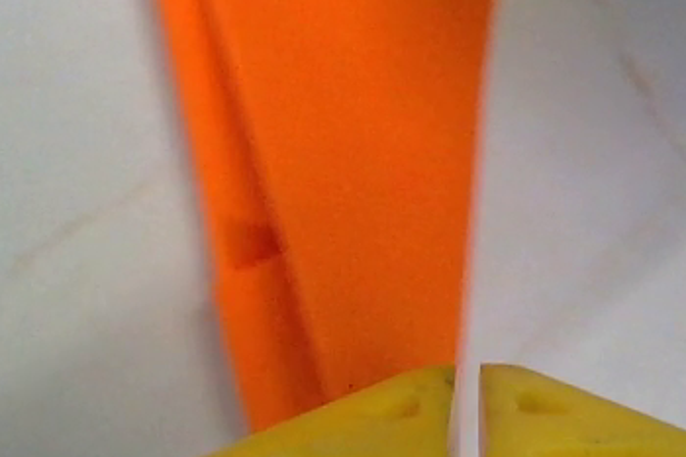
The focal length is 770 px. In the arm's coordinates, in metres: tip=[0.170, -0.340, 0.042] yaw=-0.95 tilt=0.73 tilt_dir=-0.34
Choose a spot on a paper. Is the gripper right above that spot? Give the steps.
Paper: at (338, 40)
Going straight down, the gripper lands at: (359, 341)
Gap right in the image ≈ -0.003 m
Gap up in the image ≈ 0.045 m
Image right, in the arm's axes = (cos(yaw), sin(yaw)) = (cos(-0.95), sin(-0.95)) = (0.582, -0.813)
Image up, in the arm's axes = (-sin(yaw), cos(yaw)) = (0.813, 0.582)
Move = gap right × image right + gap up × image up = -0.003 × (0.582, -0.813) + 0.045 × (0.813, 0.582) = (0.035, 0.029) m
Goal = tip + move = (0.170, -0.340) + (0.035, 0.029) = (0.205, -0.311) m
Length of the move = √(0.035² + 0.029²) = 0.045 m
Lined up (within 0.02 m)? 0.045 ≥ 0.02, so no
